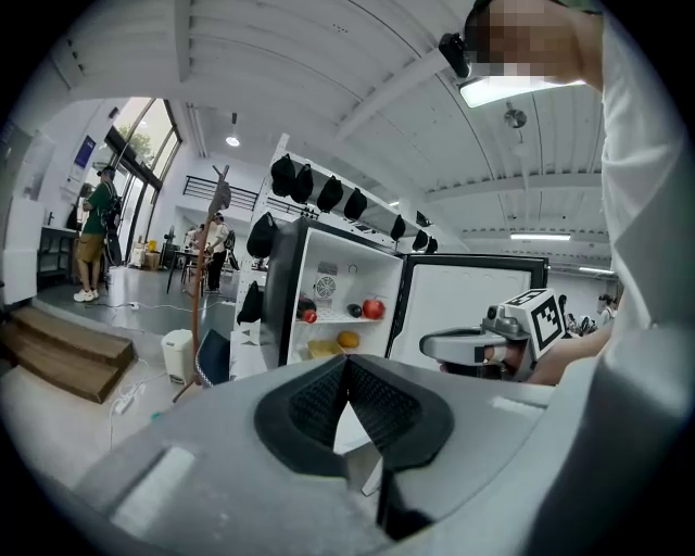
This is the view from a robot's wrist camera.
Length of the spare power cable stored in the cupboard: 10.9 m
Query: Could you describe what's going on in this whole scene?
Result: A gripper with dark, textured jaws points toward a small open fridge with fruit-like items on its shelves. A second gripper carrying a black-and-white marker is on the right, near a person in a white top. Behind them is a bright, high-ceilinged room where several people are standing and black items hang in a row from a white rack.
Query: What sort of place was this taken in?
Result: A large, bright indoor workspace or workshop
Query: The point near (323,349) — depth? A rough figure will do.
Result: Roughly 0.6 meters from the viewpoint.
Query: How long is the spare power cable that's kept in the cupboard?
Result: 10.9 m
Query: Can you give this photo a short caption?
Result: Gripper facing an open mini fridge
